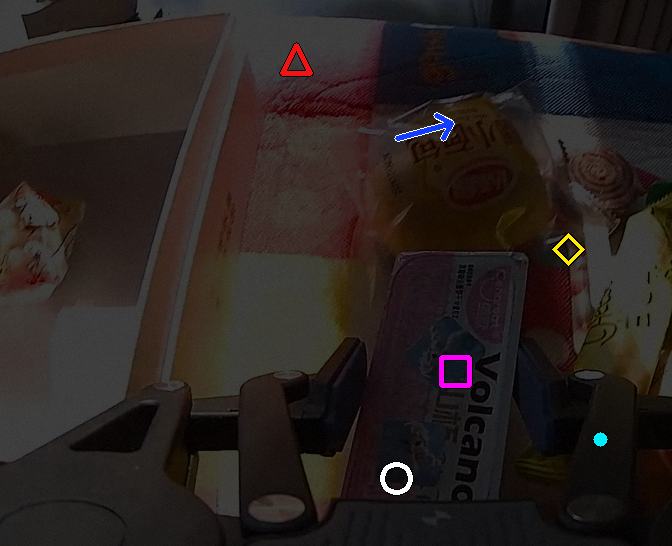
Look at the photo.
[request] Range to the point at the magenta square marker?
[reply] about 4.8 inches
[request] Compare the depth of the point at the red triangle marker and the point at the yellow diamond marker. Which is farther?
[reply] the point at the red triangle marker
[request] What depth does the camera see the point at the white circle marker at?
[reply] about 4.5 inches
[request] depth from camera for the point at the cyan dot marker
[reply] about 2.7 inches
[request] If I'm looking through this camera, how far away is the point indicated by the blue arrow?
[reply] about 7.9 inches
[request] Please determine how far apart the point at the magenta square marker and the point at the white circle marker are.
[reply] about 1.1 inches
